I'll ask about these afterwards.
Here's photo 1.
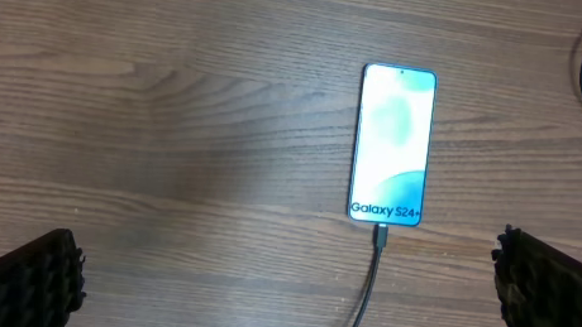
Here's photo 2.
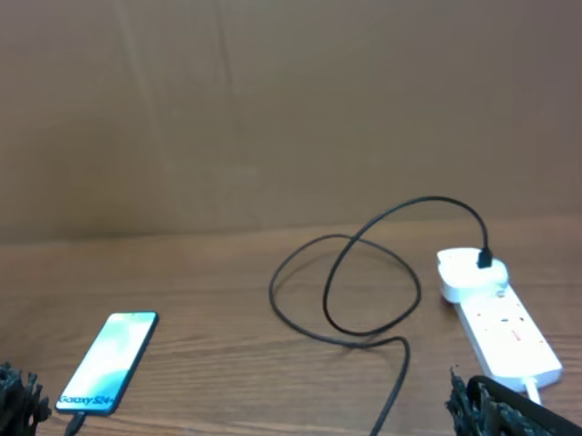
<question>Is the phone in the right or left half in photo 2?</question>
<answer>left</answer>
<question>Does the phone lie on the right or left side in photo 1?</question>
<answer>right</answer>
